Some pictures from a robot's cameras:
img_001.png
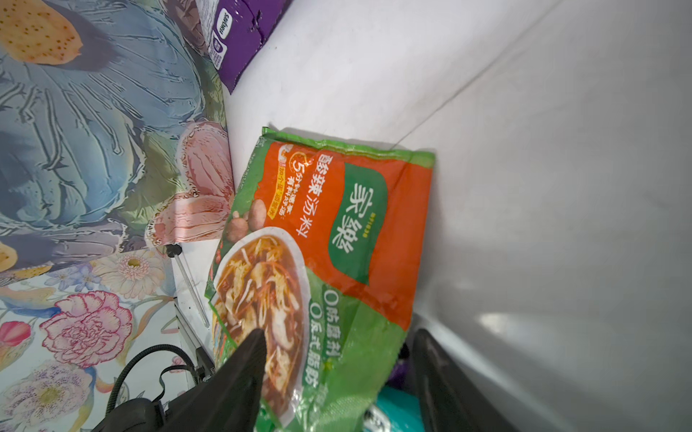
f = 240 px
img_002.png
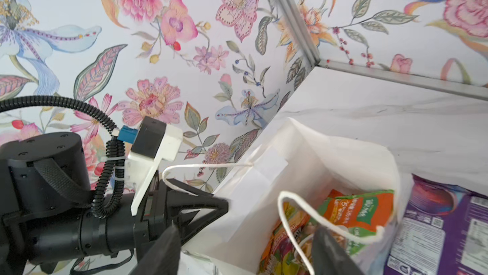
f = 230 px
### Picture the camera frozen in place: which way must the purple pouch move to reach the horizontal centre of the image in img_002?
left

